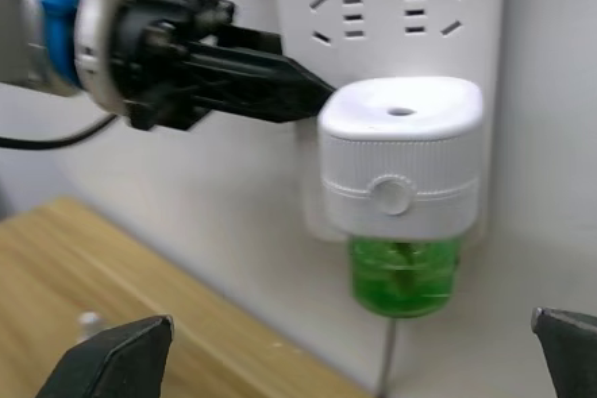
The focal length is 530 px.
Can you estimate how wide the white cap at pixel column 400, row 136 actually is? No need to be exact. Probably around 5 cm.
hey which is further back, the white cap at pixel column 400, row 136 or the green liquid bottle The green liquid bottle is further.
